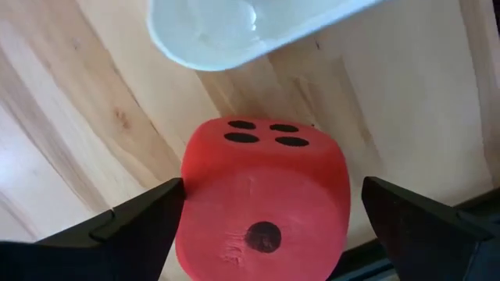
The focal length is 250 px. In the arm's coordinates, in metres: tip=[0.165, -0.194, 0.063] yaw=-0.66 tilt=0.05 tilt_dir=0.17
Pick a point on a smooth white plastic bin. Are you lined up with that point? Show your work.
Smooth white plastic bin: pixel (212, 34)
Going straight down, the gripper lands at: (275, 187)
Gap right in the image: about -0.032 m
Gap up in the image: about 0.067 m
Image right, in the arm's axes = (cos(yaw), sin(yaw)) = (cos(-0.66), sin(-0.66)) = (0.790, -0.613)
Image up, in the arm's axes = (-sin(yaw), cos(yaw)) = (0.613, 0.790)
Move = gap right * image right + gap up * image up = -0.032 * (0.790, -0.613) + 0.067 * (0.613, 0.790) = (0.016, 0.073) m
Goal = tip + move = (0.165, -0.194) + (0.016, 0.073) = (0.181, -0.121) m
Distance to move = sqrt(0.016^2 + 0.073^2) = 0.075 m
Lined up (within 0.02 m)? 0.075 >= 0.02, so no
